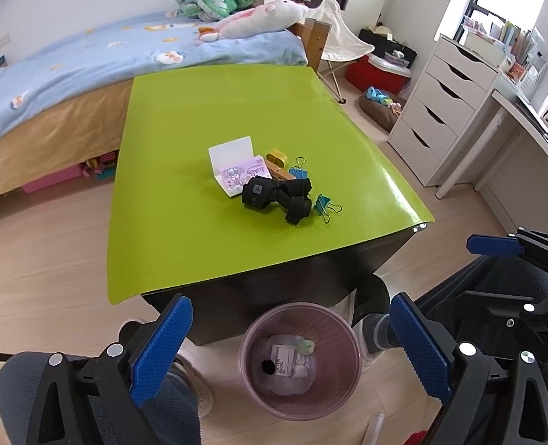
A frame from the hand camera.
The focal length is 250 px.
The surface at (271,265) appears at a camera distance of twenty-six centimetres.
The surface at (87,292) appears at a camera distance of fifty-four centimetres.
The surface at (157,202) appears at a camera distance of twenty-eight centimetres.
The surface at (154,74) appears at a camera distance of fifty-one centimetres.
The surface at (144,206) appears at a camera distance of twenty-eight centimetres.
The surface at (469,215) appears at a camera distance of ninety-nine centimetres.
